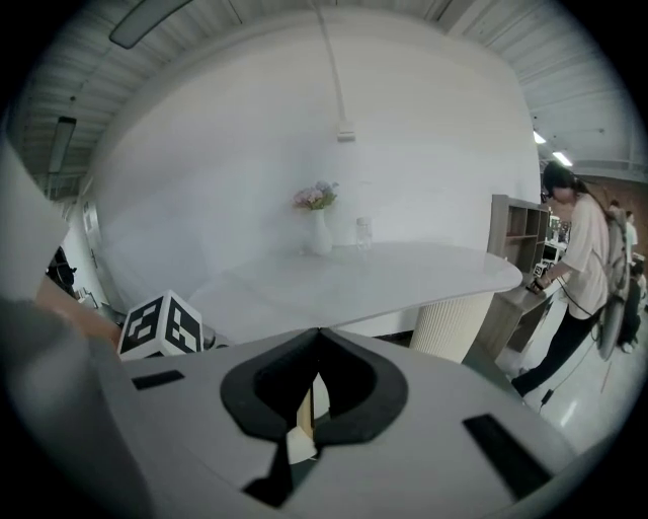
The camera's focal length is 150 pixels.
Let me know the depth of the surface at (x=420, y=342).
About 57.7 cm from the camera.

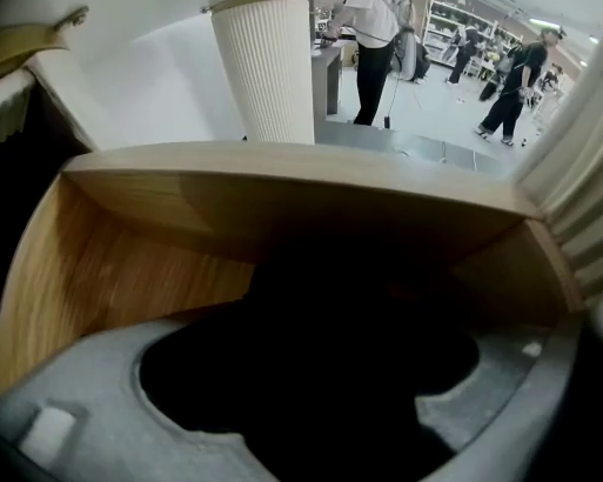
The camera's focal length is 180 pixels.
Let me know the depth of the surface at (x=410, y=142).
About 92.6 cm from the camera.

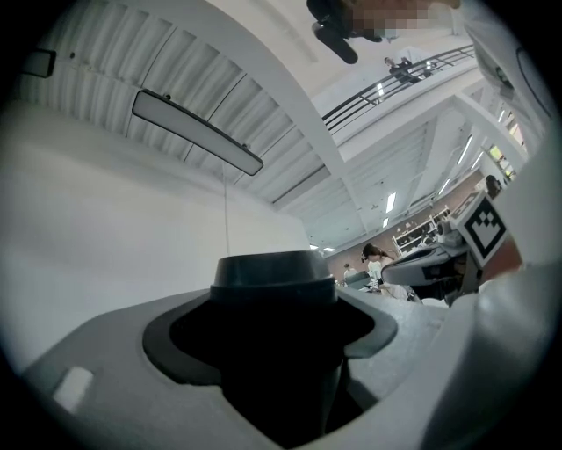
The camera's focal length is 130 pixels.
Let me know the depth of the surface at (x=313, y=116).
About 100.9 cm from the camera.

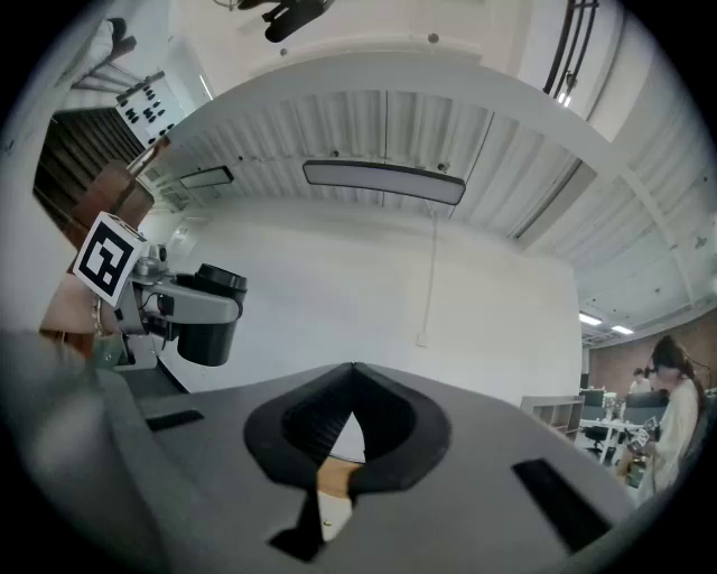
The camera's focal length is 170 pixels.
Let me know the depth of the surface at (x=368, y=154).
About 124.1 cm from the camera.

